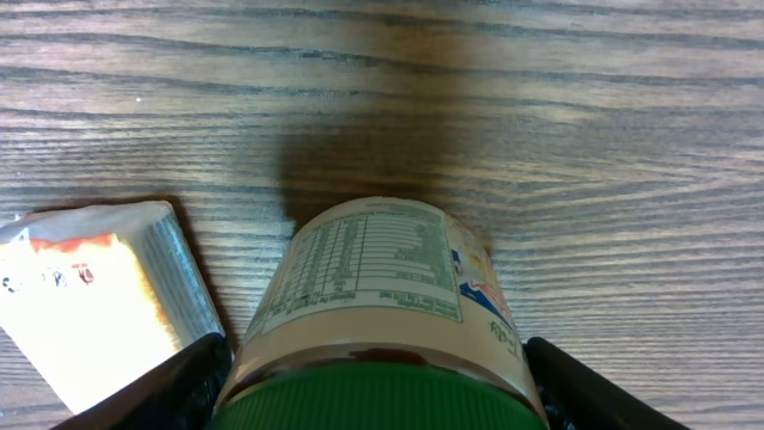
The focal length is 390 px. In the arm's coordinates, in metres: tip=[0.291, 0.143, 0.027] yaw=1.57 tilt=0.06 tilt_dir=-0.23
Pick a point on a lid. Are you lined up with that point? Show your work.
Lid: pixel (367, 395)
Where the gripper would land: (380, 269)
Gap right in the image ≈ -0.001 m
Gap up in the image ≈ 0.025 m, after correcting for the viewing angle (in raw pixels, the point is below the landing spot)
Image right, in the arm's axes = (cos(yaw), sin(yaw)) = (cos(1.57), sin(1.57)) = (0.001, 1.000)
Image up, in the arm's axes = (-sin(yaw), cos(yaw)) = (-1.000, 0.001)
Move = gap right · image right + gap up · image up = -0.001 · (0.001, 1.000) + 0.025 · (-1.000, 0.001) = (-0.025, -0.001) m
New position = tip + move = (0.291, 0.143) + (-0.025, -0.001) = (0.266, 0.142) m
Distance to move = √((-0.025)² + (-0.001)²) = 0.025 m
Lined up (within 0.02 m)? 0.025 ≥ 0.02, so no
